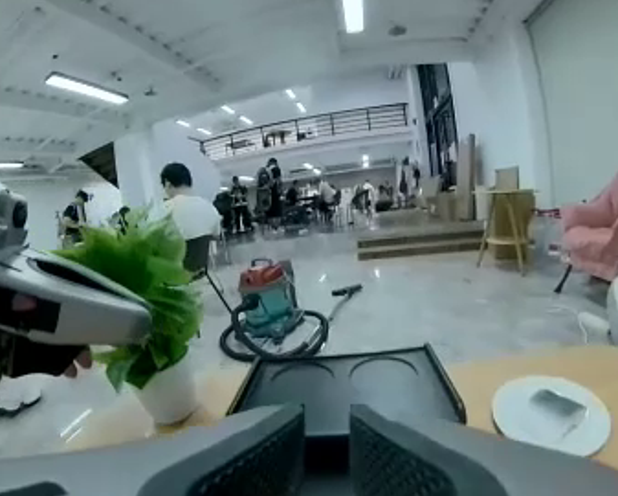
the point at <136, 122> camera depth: 4.21 m
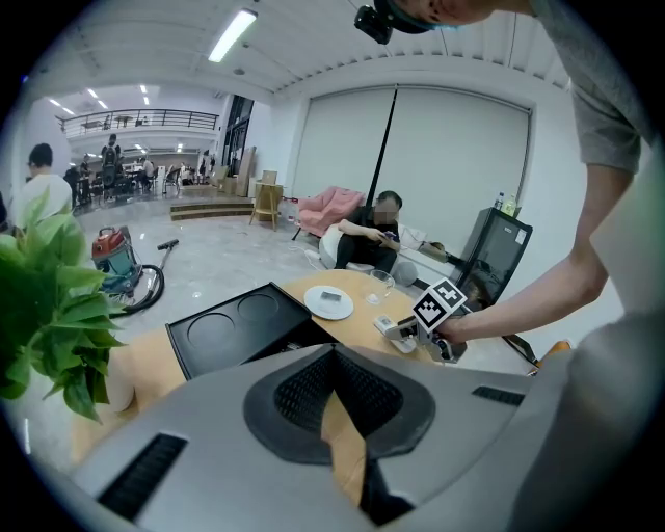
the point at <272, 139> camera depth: 2.75 m
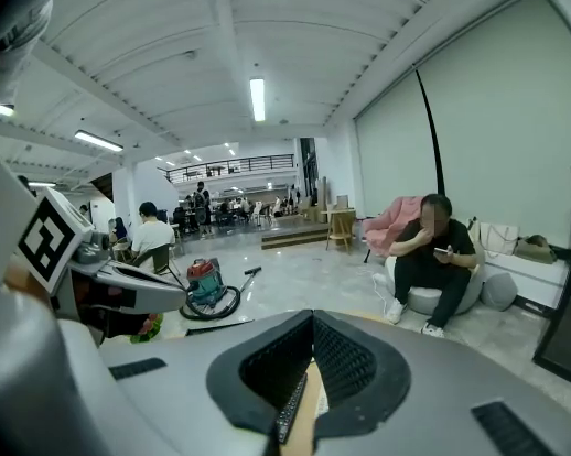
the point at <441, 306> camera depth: 0.67 m
